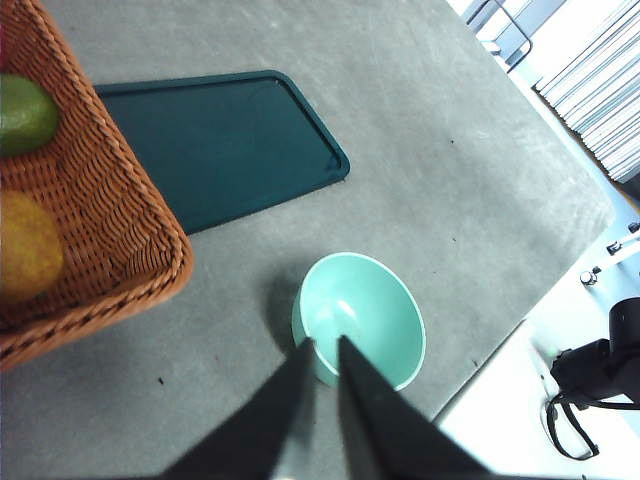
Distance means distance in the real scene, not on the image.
- Judging from the image, how far is the spot at pixel (293, 303) from the spot at pixel (316, 436)?
- Roughly 11.2 cm.
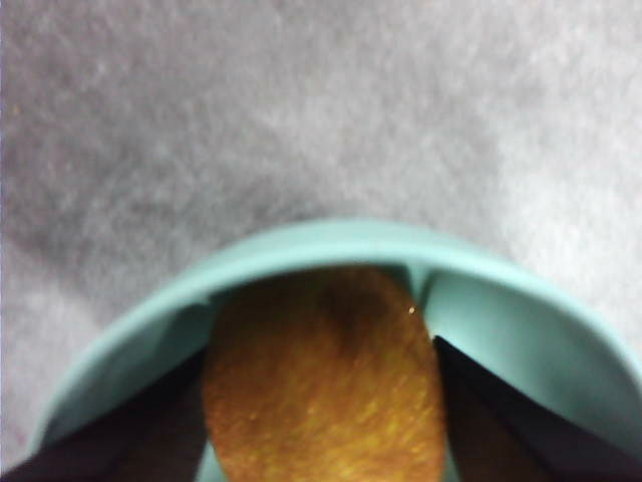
- Judging from the image, how far is the spot at pixel (402, 223) from the spot at pixel (529, 95)?
- Roughly 4.3 cm.
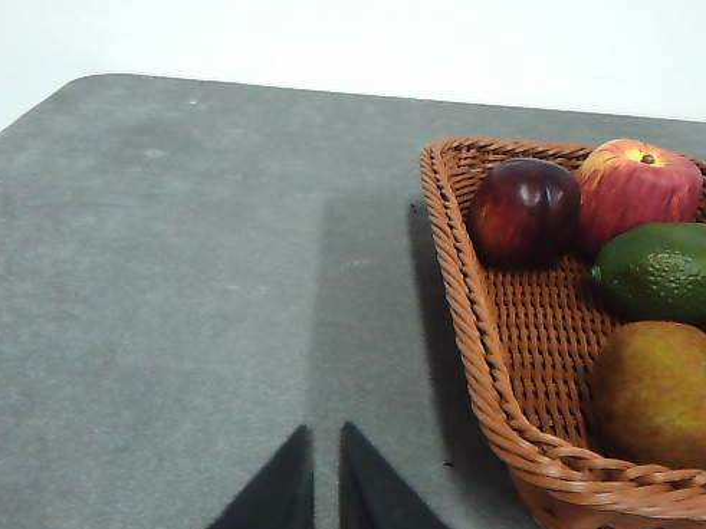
- Judging from the image, how far is the spot at pixel (639, 306) from the spot at pixel (702, 466)?
- Roughly 11.6 cm.
